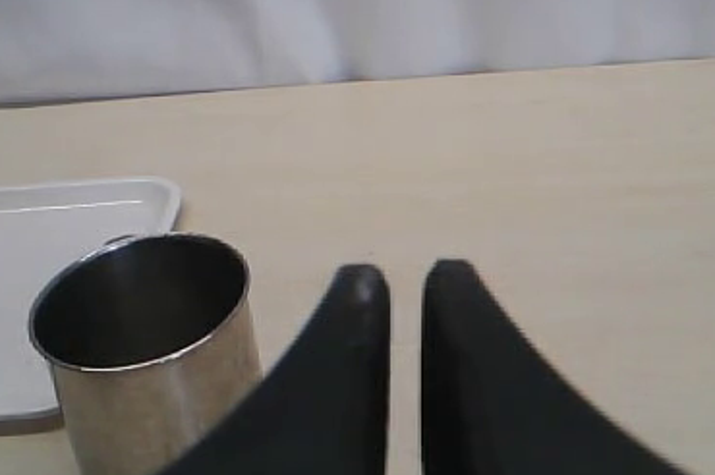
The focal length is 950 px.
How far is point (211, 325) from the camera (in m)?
0.398
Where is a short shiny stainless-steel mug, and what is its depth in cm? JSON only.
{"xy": [145, 331], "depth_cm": 40.9}
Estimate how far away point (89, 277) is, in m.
0.385
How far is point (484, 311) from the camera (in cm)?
10.1
